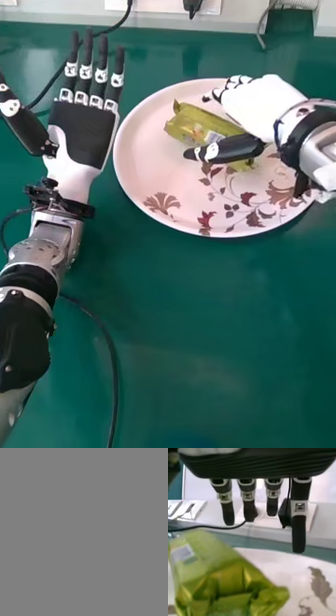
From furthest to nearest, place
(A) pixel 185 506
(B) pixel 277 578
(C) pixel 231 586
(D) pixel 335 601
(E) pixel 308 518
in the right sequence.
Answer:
(A) pixel 185 506
(E) pixel 308 518
(B) pixel 277 578
(D) pixel 335 601
(C) pixel 231 586

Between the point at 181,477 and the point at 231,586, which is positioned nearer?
the point at 231,586

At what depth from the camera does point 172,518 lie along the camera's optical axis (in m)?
0.680

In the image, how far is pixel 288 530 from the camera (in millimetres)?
431

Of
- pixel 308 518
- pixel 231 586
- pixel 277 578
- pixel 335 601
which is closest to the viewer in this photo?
pixel 231 586

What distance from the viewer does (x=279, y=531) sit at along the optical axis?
44.2 cm

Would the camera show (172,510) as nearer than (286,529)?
No

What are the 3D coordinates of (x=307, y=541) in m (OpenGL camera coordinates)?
(0.123, -0.021, -0.410)

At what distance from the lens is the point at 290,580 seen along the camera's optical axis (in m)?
0.197

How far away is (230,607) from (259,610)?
0.052ft

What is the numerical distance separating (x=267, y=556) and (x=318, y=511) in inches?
9.65

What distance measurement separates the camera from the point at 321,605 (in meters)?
0.139

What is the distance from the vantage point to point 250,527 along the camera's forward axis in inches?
19.27

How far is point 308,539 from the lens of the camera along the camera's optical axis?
408 millimetres

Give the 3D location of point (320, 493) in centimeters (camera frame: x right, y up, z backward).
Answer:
(18.0, 10.3, -47.5)

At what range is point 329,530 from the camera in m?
0.395

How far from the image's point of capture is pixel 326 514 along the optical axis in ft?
1.396

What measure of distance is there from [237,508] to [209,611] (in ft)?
1.604

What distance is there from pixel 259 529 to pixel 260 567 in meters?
0.242

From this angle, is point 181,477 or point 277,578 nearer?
point 277,578

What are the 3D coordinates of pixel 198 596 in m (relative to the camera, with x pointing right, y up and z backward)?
(-0.025, -0.029, -0.082)

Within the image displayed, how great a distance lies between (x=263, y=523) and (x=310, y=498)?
0.147m

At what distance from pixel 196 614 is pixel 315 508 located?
0.421m
